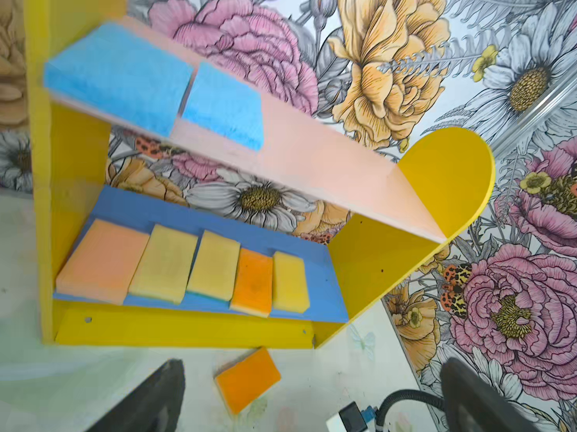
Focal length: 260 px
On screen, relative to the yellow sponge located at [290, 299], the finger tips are lower.
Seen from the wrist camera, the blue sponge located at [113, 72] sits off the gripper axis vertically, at 9.5 centimetres up.
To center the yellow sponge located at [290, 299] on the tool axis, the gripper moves 3.9 centimetres to the left and 24.7 centimetres down.
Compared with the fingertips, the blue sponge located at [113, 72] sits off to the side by 14.9 centimetres to the left.
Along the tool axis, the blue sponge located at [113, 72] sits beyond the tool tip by 16.8 centimetres.
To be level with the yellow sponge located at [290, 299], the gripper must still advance 31.9 centimetres.
